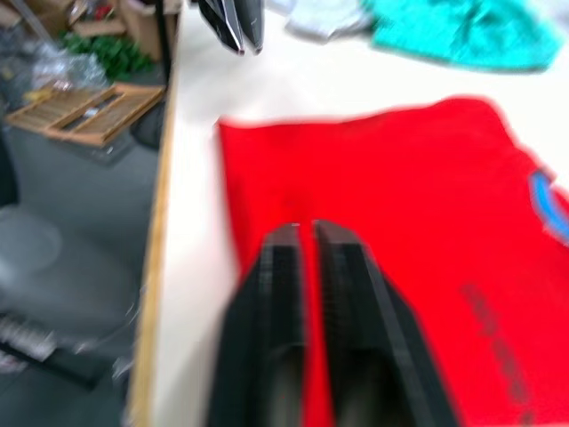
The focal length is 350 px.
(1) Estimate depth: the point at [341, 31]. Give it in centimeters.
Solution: Somewhere near 38.3 centimeters.
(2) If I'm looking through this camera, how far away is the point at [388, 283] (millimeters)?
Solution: That's 71 millimeters.
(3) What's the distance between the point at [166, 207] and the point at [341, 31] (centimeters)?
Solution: Best guess: 30.4 centimeters.
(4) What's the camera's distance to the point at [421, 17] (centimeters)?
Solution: Roughly 37.3 centimeters from the viewpoint.
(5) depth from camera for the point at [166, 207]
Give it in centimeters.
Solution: It's roughly 18.9 centimeters from the lens.
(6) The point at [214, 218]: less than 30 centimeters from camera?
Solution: yep
